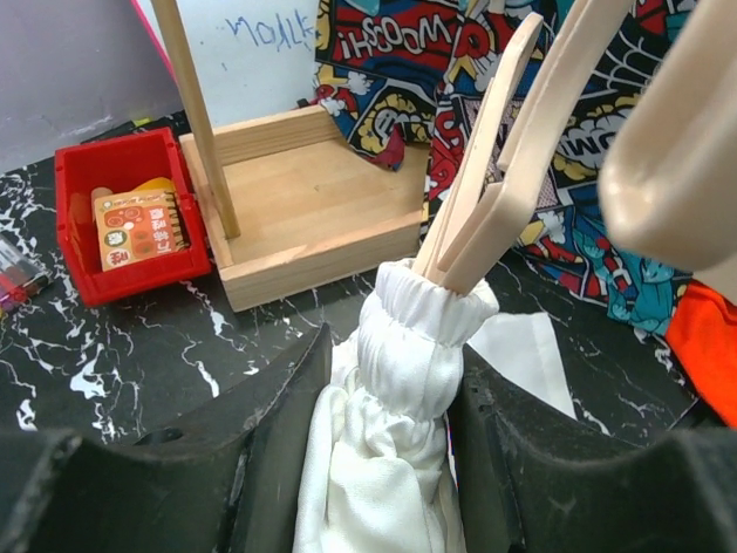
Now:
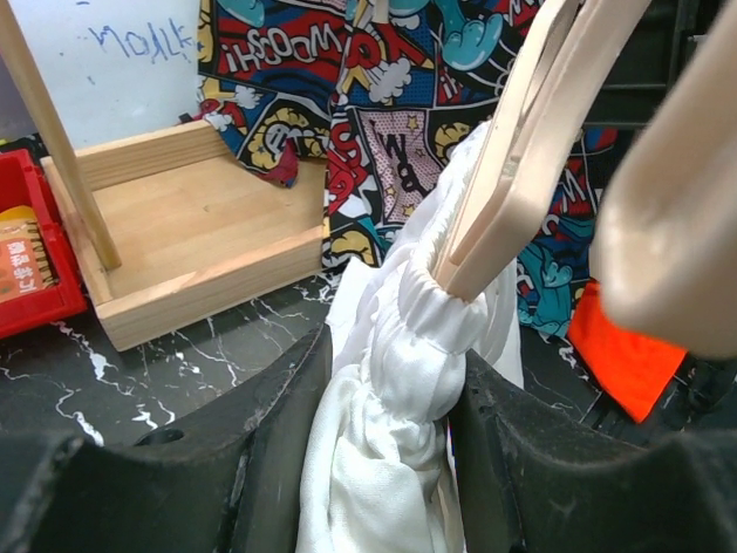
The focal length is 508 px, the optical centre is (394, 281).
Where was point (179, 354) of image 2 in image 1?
[286, 319]
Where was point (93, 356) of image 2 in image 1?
[213, 314]
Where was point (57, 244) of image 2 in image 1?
[191, 212]
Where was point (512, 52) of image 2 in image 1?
[629, 44]
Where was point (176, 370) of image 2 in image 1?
[282, 333]
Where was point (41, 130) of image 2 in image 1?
[187, 111]
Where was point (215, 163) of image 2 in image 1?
[327, 146]
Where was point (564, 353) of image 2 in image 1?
[660, 355]
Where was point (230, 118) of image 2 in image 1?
[343, 104]
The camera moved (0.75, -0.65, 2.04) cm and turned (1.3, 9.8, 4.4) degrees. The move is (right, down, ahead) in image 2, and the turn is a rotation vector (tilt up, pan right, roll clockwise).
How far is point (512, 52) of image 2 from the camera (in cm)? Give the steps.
Match in image 1: (629, 44)
Lens distortion: small
Without the rotation = (629, 44) rotated by (-1.3, -9.8, -4.4) degrees = (512, 58)
Disparity in y = 58 − 52 = 6 px, too small to triangulate
Depth ≈ 41.5 cm
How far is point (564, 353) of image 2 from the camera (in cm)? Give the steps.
Match in image 1: (660, 355)
Lens distortion: small
Without the rotation = (660, 355) rotated by (-1.3, -9.8, -4.4) degrees = (563, 345)
Disparity in y = 345 − 353 = -8 px, too small to triangulate
Depth ≈ 51.6 cm
